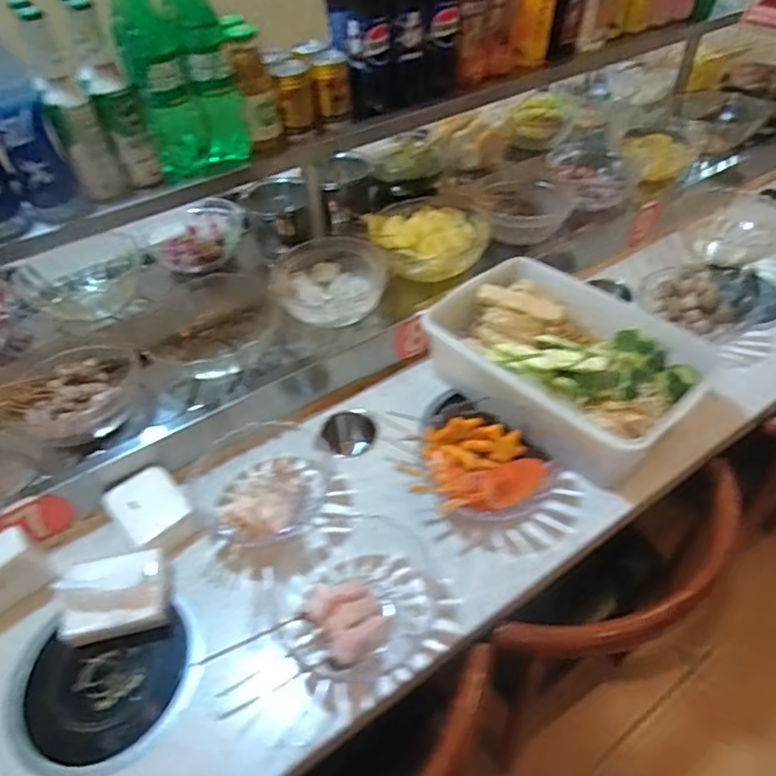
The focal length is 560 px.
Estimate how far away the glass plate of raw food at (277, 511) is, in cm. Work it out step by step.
Endpoints: (217, 516), (354, 516)
True size ≈ 19.1 cm
Size in pixels = 354 - 217 = 137 px
Depth = focal length · true size / size in pixels = 560 · 19.1 / 137 = 78.1 cm
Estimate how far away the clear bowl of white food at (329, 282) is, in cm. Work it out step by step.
Endpoints: (269, 281), (388, 281)
True size ≈ 21.1 cm
Size in pixels = 388 - 269 = 119 px
Depth = focal length · true size / size in pixels = 560 · 21.1 / 119 = 99.3 cm
